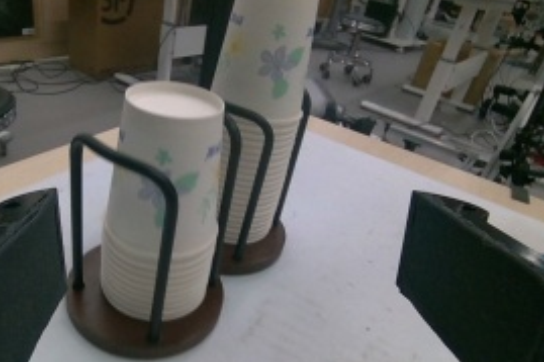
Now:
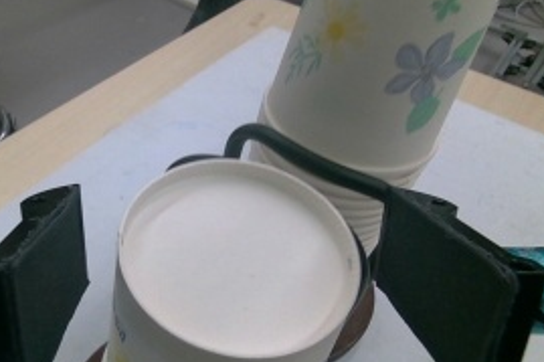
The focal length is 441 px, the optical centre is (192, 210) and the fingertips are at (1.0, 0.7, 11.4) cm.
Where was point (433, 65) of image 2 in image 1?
[279, 62]
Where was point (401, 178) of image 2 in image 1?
[277, 129]
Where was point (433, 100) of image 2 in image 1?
[284, 81]
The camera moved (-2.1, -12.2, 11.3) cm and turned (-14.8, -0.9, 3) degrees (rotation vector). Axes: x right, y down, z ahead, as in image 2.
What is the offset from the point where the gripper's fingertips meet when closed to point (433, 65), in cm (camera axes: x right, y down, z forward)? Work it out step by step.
Match in image 1: (279, 62)
Lens distortion: small
With the camera's turn undone = (279, 62) rotated by (14.8, 0.9, -3) degrees = (286, -87)
Parallax in y = -87 - 65 = -152 px
Pixels from centre = -87 - 210 = -297 px
Depth = (focal length · move down - pixels from centre · move ahead) / parallax = (441 · (-12.2) - (-297) · 11.3) / (-152) = (-5380.2 - (-3356.1)) / (-152) = -2024.1 / (-152) = 13.3 cm
Right of the camera = (x - centre x) · depth / focal length = (433 - 192) · 13.3 / 441 = 7.3 cm
Down from the camera = (y - centre y) · depth / focal length = (65 - 210) · 13.3 / 441 = -4.4 cm
Offset = (right, down, depth) - fingertips = (7.3, -4.4, 13.3) - (1.0, 0.7, 11.4) = (6.3, -5.1, 1.9) cm
If I closed now, would that point be between the fingertips? no
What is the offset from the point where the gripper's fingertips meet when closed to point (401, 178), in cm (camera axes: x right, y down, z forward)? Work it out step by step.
Match in image 1: (277, 129)
Lens distortion: small
With the camera's turn undone = (277, 129) rotated by (14.8, 0.9, -3) degrees = (284, -3)
Parallax in y = -3 - 178 = -181 px
Pixels from centre = -3 - 210 = -213 px
Depth = (focal length · move down - pixels from centre · move ahead) / parallax = (441 · (-12.2) - (-213) · 11.3) / (-181) = (-5380.2 - (-2406.9)) / (-181) = -2973.3 / (-181) = 16.4 cm
Right of the camera = (x - centre x) · depth / focal length = (401 - 192) · 16.4 / 441 = 7.8 cm
Down from the camera = (y - centre y) · depth / focal length = (178 - 210) · 16.4 / 441 = -1.2 cm
Offset = (right, down, depth) - fingertips = (7.8, -1.2, 16.4) - (1.0, 0.7, 11.4) = (6.8, -1.9, 5.0) cm
If I closed now, would that point be between the fingertips? no
